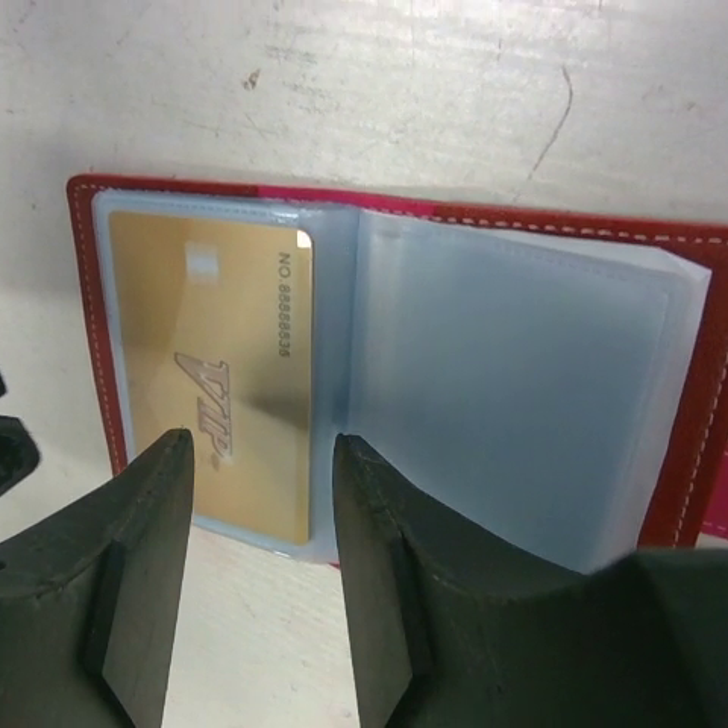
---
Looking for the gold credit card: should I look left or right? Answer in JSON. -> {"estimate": "left"}
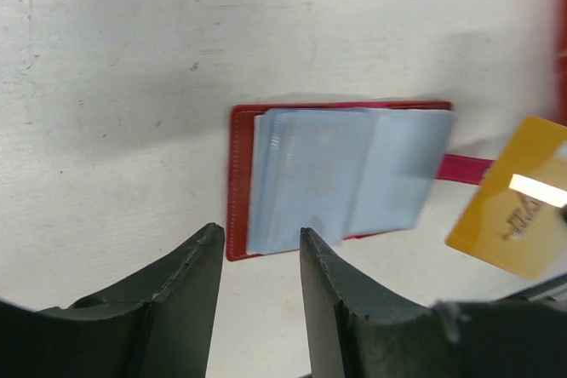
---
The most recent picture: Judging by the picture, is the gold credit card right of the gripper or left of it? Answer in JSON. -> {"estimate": "right"}
